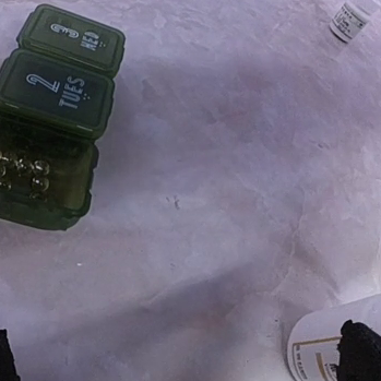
I can touch the white bottle at (380, 316) with my fingertips by moving 6.1 cm to the right, 0.2 cm up and 0.5 cm forward.
